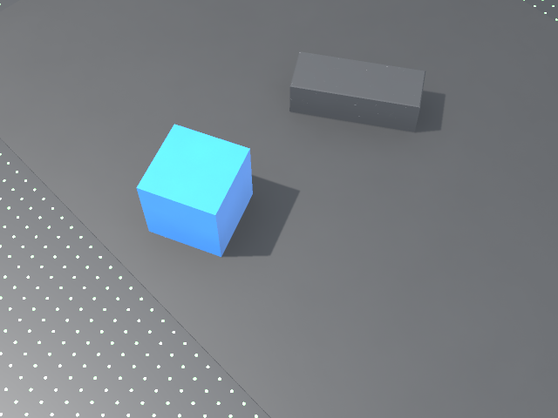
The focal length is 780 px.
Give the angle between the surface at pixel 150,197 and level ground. roughly 89°
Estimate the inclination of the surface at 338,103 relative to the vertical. roughly 0°
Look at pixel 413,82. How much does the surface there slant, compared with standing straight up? roughly 90°
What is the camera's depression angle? roughly 58°
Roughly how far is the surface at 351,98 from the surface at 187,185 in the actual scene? roughly 15.5 cm
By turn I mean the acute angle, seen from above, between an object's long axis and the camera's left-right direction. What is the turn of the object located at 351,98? roughly 12°
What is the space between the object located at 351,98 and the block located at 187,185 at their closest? roughly 8.3 cm
